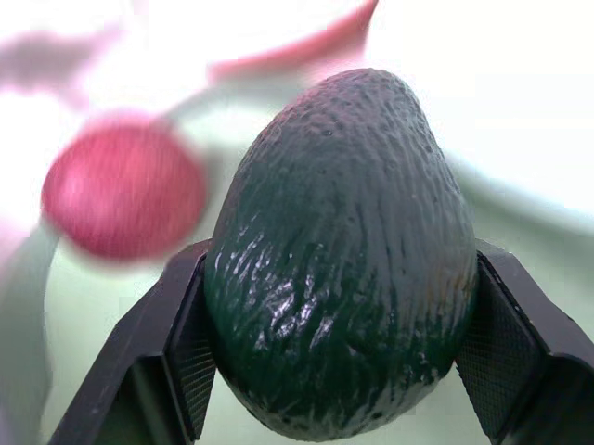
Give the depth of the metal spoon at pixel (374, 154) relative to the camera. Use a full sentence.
This photo doesn't show any metal spoon.
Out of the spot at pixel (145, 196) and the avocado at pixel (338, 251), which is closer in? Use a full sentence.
In this photo, of the spot at pixel (145, 196) and the avocado at pixel (338, 251), the one closer to the camera is the avocado at pixel (338, 251).
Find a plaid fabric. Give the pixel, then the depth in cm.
There isn't a plaid fabric in this view.
